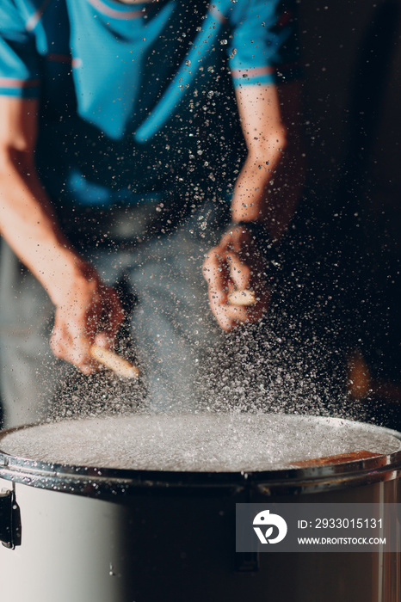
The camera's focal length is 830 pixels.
Q1. What's the camera's distance to the wooden drumstick at (114, 362)? Roughly is fine.
A1. 981 mm

